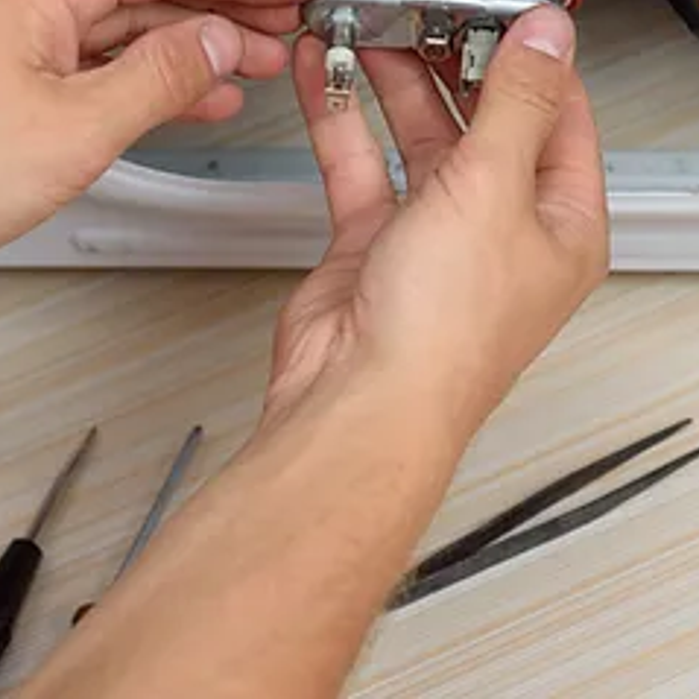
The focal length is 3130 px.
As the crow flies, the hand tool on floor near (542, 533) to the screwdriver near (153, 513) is 123 millimeters.
